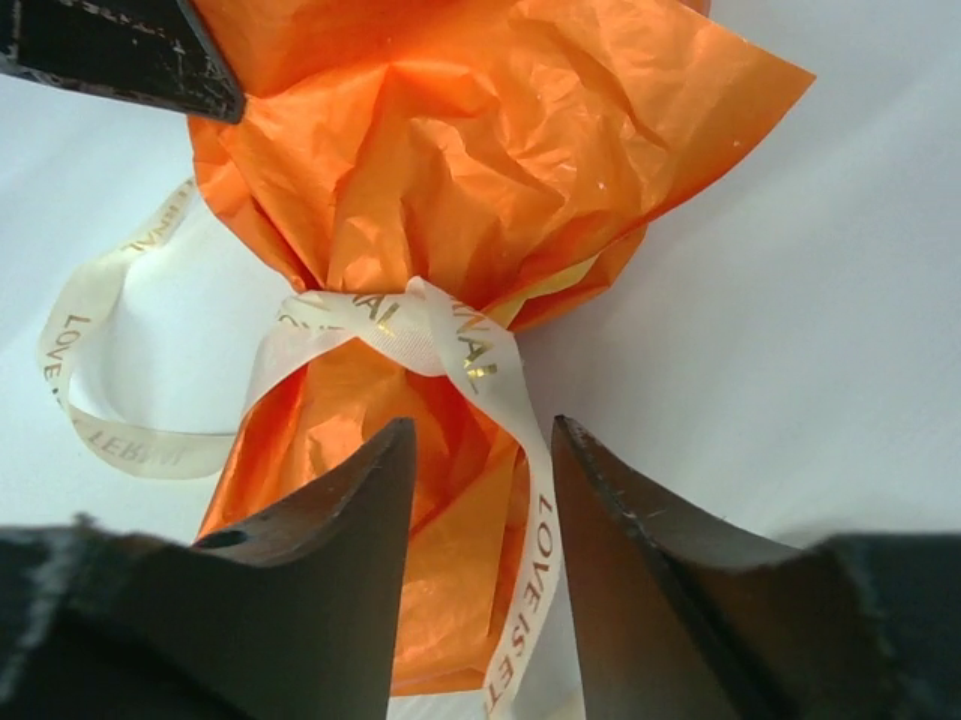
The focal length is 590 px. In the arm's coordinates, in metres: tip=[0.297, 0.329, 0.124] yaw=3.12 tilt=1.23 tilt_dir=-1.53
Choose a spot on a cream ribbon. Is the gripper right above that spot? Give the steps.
Cream ribbon: at (418, 329)
Going straight down, the gripper lands at: (503, 444)
Error right in the picture ≈ -0.024 m
Error up in the picture ≈ 0.033 m
Picture right, in the arm's axes = (cos(yaw), sin(yaw)) = (cos(3.12), sin(3.12)) = (-1.000, 0.022)
Picture up, in the arm's axes = (-sin(yaw), cos(yaw)) = (-0.022, -1.000)
Move = error right × picture right + error up × picture up = -0.024 × (-1.000, 0.022) + 0.033 × (-0.022, -1.000) = (0.023, -0.034) m
Goal = tip + move = (0.297, 0.329) + (0.023, -0.034) = (0.320, 0.295) m
Length of the move = √(0.023² + (-0.034)²) = 0.041 m
Lined up (within 0.02 m)? 0.041 ≥ 0.02, so no
